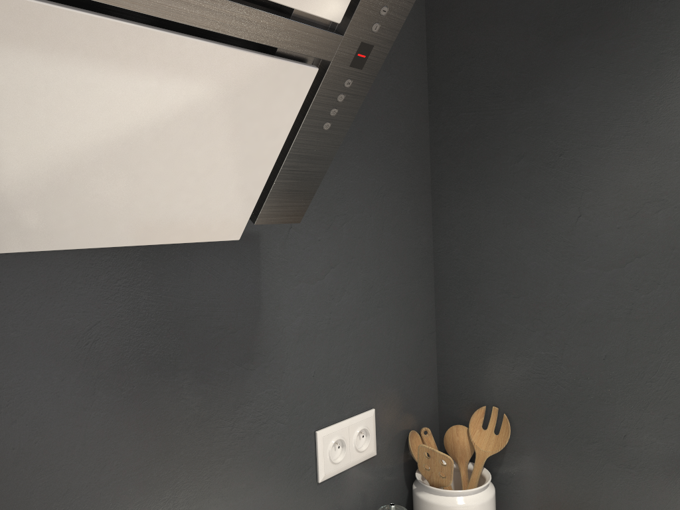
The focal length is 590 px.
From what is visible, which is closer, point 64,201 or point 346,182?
point 64,201

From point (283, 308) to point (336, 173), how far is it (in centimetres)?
25

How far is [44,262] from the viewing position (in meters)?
0.64

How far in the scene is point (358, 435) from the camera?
1.02 m

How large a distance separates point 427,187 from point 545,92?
0.28 metres

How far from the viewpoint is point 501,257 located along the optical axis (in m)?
1.09

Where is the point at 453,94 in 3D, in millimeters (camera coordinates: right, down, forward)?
(220, -310, 1139)

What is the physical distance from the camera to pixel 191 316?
0.78 metres

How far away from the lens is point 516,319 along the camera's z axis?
1081 mm

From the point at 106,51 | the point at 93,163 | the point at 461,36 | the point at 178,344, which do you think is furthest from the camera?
the point at 461,36

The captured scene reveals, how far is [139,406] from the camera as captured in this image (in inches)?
28.5

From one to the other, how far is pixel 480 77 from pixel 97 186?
78 cm

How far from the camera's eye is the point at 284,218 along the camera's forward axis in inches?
30.6

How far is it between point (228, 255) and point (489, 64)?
616 millimetres

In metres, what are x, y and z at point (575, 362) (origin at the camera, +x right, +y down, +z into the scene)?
(0.40, 0.19, 1.01)

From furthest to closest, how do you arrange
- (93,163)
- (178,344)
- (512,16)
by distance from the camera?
(512,16)
(178,344)
(93,163)

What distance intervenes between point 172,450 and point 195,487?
0.22 feet

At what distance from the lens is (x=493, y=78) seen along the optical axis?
1.08 meters

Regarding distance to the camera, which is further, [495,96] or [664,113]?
[495,96]

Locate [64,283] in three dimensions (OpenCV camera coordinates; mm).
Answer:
(-308, 32, 657)

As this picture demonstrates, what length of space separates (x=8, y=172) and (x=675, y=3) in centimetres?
92

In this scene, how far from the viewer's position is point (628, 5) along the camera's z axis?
92 cm

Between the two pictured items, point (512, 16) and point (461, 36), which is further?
point (461, 36)
